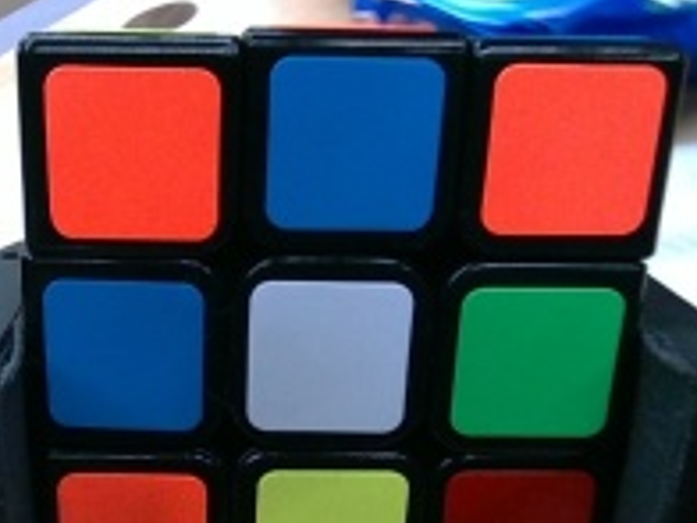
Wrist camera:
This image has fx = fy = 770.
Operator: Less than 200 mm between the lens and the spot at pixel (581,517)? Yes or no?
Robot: Yes.
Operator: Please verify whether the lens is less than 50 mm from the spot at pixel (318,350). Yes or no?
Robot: No.
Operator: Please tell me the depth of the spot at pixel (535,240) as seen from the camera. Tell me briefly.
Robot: About 77 mm.
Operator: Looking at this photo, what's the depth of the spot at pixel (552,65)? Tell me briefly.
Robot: I'd say 73 mm.
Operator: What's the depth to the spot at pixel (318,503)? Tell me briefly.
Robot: Estimated at 78 mm.
